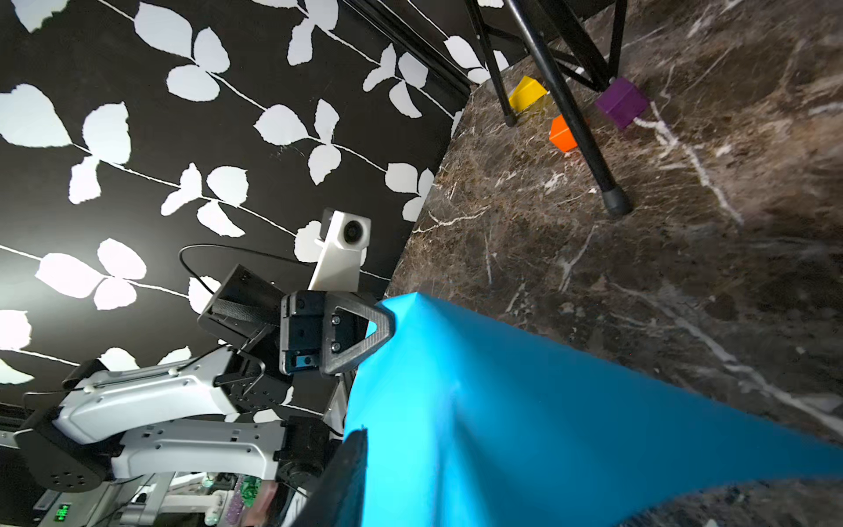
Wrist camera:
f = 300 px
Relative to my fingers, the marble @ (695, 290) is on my right.
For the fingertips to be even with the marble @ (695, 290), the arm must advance 11.8 centimetres.
